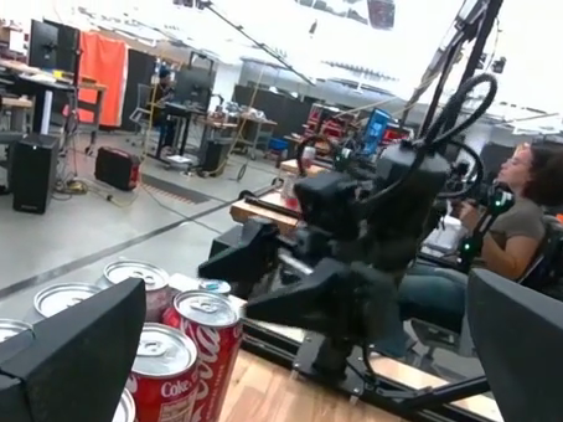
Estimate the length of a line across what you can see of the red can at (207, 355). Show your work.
True span: about 10.0 cm
Edges: (197, 291), (218, 417)
Apparent span = sqrt((218 - 197)^2 + (417 - 291)^2) = 128 px
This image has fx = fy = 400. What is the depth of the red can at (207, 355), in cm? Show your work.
Depth = focal length * true span / apparent span = 400 * 10.0 / 128 = 31.2 cm
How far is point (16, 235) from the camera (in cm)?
281.1
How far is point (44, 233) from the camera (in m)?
2.925
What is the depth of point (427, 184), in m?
0.350
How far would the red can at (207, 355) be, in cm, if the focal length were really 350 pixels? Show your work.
Depth = focal length * true span / apparent span = 350 * 10.0 / 128 = 27.3 cm
